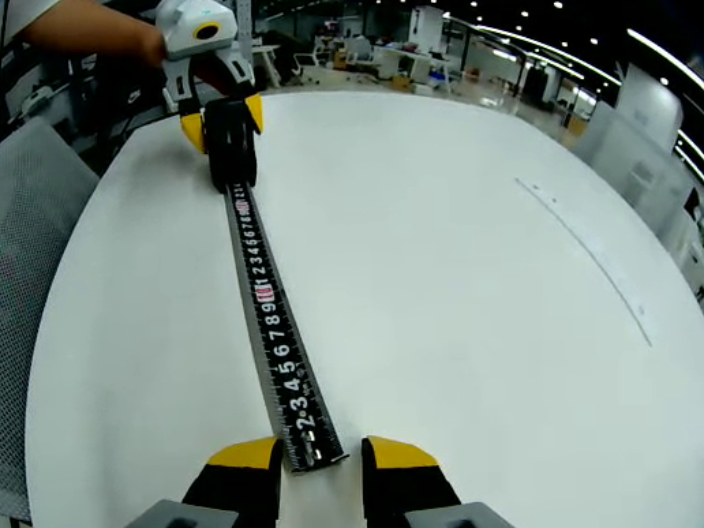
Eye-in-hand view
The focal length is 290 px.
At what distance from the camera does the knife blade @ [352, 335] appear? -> I'd need a view that shows the knife blade, and this one doesn't.
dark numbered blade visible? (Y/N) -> Y
